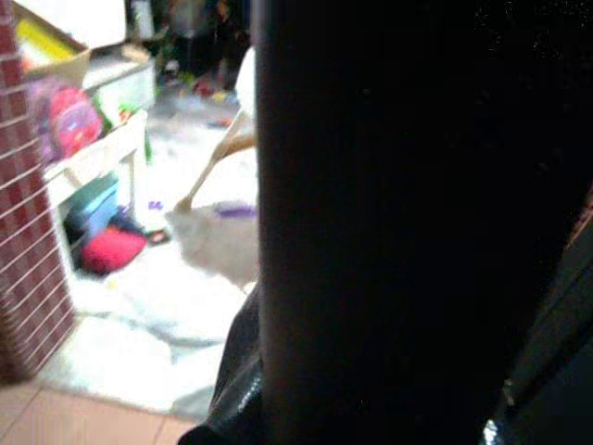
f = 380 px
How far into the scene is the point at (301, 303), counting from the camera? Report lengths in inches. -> 2.6 in
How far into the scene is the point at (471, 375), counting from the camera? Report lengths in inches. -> 2.6 in
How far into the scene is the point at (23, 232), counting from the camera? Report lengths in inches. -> 27.2 in
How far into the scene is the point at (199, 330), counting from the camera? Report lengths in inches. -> 39.3 in
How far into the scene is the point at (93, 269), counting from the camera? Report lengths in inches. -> 42.7 in
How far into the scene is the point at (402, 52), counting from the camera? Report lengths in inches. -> 1.9 in
